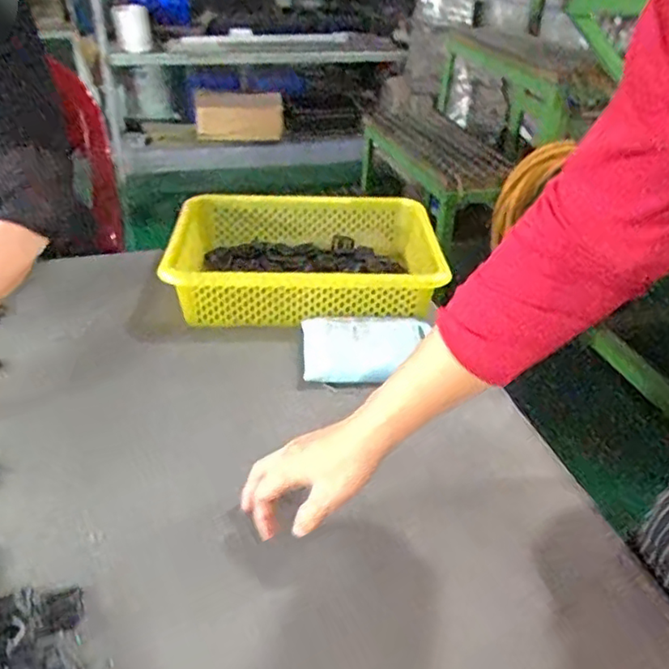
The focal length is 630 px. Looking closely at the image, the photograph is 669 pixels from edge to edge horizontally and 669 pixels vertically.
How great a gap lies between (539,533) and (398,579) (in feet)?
0.455

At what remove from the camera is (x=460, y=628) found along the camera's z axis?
489 millimetres

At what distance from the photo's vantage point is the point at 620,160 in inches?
12.88

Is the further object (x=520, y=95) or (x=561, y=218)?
(x=520, y=95)

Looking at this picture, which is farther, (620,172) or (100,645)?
(100,645)

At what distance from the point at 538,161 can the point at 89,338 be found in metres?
1.209

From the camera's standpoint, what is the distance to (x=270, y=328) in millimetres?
810

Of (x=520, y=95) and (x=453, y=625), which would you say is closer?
(x=453, y=625)

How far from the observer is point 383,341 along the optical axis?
75.4 cm

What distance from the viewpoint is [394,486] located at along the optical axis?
60.5 cm

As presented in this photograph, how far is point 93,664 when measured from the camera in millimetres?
443

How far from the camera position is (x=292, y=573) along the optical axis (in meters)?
0.525

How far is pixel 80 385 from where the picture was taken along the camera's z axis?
28.79 inches

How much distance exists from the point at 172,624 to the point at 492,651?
9.49 inches

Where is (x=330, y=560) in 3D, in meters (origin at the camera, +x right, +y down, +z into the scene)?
(-0.004, 0.193, 0.539)

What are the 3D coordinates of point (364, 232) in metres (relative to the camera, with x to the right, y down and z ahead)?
(0.046, -0.159, 0.977)

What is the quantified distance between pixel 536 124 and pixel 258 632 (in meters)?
2.158

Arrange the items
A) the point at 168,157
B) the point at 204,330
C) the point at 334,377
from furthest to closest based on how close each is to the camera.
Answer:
the point at 168,157 → the point at 204,330 → the point at 334,377

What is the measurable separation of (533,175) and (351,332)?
1.035 m

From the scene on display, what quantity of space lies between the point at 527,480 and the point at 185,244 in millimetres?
559

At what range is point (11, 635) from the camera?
45.6 cm

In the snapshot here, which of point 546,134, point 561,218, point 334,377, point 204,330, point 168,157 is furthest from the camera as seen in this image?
point 168,157

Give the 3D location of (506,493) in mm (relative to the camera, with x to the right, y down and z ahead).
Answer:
(167, 154, 611)
